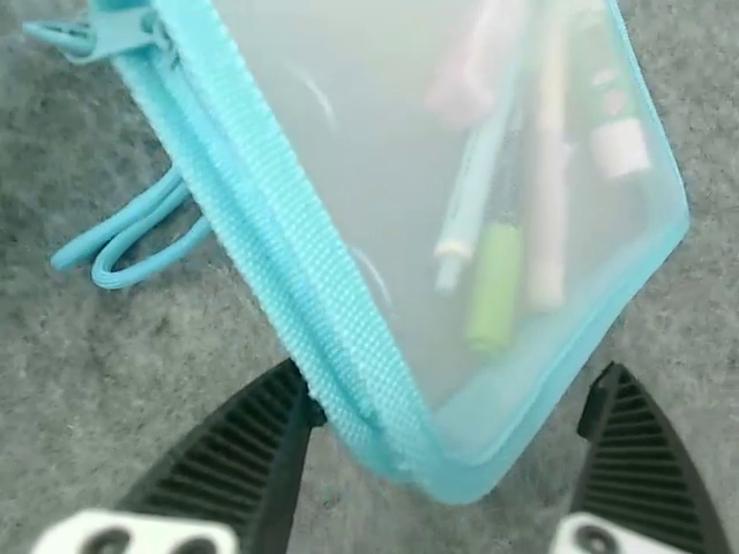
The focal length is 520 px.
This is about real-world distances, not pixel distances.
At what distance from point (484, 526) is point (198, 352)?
0.130 m

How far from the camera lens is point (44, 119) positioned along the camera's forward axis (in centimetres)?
19.3

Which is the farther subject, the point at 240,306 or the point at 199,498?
the point at 240,306

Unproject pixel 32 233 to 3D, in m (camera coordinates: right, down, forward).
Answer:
(-0.125, -0.016, 0.187)

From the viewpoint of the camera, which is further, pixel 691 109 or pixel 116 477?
pixel 691 109

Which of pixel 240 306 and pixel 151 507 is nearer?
pixel 151 507

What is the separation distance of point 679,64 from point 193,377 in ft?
0.900

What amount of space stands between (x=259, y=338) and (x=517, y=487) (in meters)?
0.119

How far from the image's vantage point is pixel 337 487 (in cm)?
19.6

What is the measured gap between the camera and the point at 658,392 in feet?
0.757

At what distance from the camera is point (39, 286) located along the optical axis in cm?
18.5

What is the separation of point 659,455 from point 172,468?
0.278 feet

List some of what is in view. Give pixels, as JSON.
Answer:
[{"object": "pouch", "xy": [346, 137]}, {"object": "zip", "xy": [267, 232]}]

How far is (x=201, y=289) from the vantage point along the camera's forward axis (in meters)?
0.196

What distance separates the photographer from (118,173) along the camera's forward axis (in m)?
0.196

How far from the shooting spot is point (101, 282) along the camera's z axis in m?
0.186

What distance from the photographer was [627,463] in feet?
0.304

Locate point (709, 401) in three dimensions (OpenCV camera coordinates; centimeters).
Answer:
(14.9, 5.6, 23.6)
